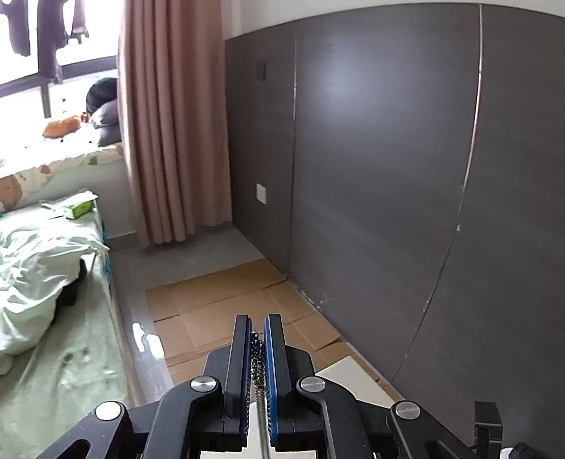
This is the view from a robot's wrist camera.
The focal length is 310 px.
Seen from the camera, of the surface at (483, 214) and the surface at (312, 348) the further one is the surface at (312, 348).
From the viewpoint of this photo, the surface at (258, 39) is 1241 millimetres away.
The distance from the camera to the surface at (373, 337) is 1037 millimetres.
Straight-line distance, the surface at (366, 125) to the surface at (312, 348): 839 millimetres.
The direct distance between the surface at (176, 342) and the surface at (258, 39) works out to 1399 millimetres.
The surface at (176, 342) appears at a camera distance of 1138 millimetres.
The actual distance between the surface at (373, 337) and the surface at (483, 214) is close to 620 millimetres.
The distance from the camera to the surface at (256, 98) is 1384 millimetres.
